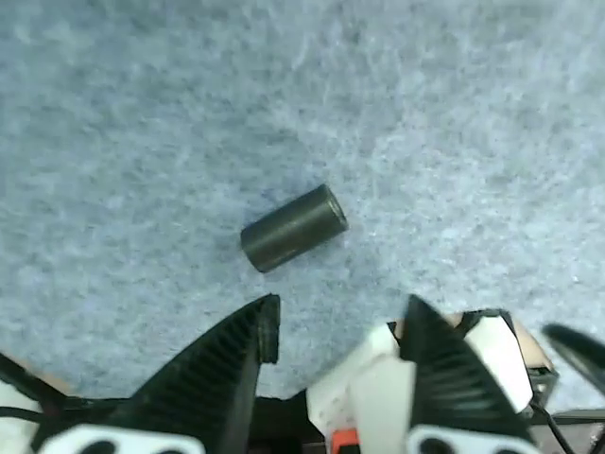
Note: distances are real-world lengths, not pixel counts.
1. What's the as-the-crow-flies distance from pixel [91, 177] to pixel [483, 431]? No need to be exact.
13 centimeters
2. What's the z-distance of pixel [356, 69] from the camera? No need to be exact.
13 centimeters
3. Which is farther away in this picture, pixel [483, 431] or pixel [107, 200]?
pixel [107, 200]
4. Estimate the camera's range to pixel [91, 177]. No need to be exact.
14 centimeters
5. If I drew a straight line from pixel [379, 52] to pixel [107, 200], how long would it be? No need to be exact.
10 centimeters
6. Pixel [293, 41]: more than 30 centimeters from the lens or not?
no
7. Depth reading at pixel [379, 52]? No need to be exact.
13 centimeters
